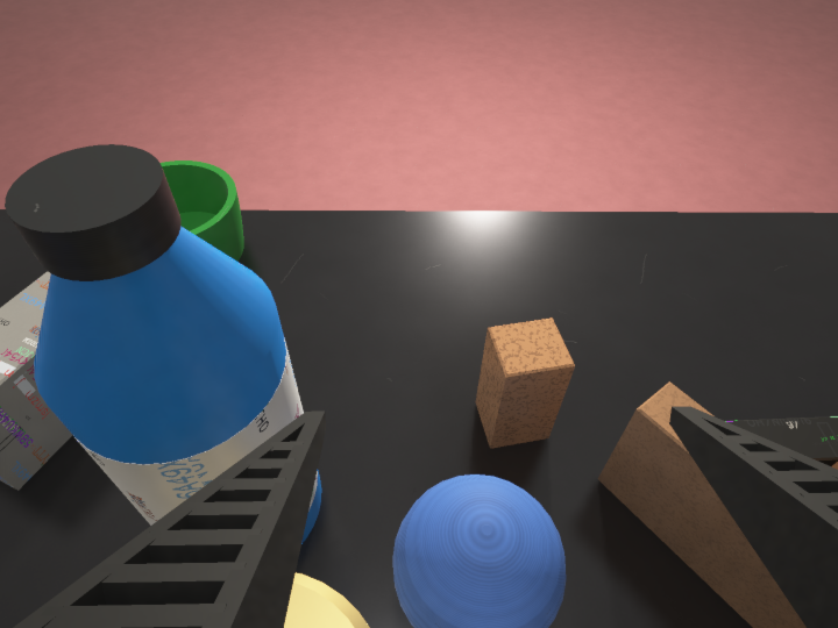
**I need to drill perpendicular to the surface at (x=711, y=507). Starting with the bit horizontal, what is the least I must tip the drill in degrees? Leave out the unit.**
0

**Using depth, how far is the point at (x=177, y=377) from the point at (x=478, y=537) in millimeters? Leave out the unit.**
96

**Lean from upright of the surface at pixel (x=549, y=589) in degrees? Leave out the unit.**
35

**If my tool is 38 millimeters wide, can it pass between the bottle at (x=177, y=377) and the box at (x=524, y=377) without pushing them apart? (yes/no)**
Yes.

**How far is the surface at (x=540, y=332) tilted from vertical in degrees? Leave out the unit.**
90

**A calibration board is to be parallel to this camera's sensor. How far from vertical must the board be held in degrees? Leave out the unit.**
48

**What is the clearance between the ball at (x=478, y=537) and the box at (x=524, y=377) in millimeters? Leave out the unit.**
30

